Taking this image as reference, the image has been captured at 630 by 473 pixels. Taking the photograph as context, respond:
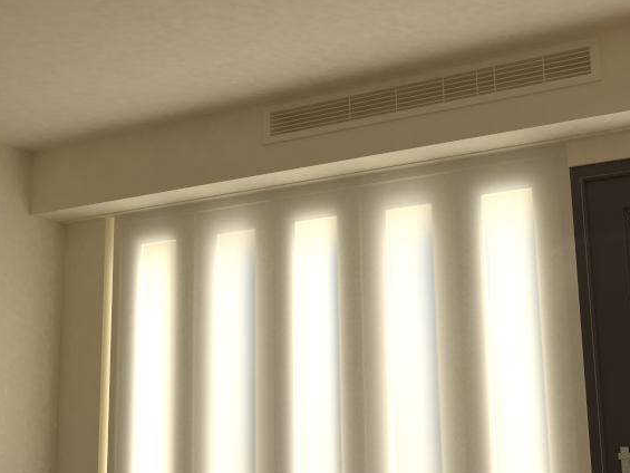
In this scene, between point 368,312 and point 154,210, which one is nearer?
point 368,312

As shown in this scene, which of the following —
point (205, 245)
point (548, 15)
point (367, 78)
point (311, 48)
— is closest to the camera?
point (548, 15)

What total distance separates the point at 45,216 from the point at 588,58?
11.3 ft

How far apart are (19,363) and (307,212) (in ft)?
6.58

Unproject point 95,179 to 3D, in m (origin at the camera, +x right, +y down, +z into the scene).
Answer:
(-1.31, -0.34, 5.94)

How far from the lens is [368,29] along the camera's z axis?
4.42 metres

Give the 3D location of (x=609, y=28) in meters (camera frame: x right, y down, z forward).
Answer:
(1.34, -0.94, 4.43)

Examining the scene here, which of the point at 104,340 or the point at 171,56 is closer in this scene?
the point at 171,56

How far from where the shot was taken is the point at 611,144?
4.64 metres

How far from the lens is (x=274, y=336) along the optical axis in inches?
214

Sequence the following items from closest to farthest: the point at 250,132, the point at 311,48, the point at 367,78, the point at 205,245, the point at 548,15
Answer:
1. the point at 548,15
2. the point at 311,48
3. the point at 367,78
4. the point at 250,132
5. the point at 205,245

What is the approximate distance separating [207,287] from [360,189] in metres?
1.10

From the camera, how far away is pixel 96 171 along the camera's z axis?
19.5 ft

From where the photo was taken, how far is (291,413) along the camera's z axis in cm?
530

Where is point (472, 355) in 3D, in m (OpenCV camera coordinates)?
(0.77, 0.58, 4.83)

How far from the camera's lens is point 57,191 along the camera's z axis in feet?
20.0

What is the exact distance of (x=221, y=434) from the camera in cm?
551

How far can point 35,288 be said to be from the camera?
20.2ft

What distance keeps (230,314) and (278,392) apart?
0.55m

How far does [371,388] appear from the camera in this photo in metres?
5.08

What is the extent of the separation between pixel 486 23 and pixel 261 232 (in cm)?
187

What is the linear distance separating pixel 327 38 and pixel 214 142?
1.24m

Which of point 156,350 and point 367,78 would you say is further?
point 156,350
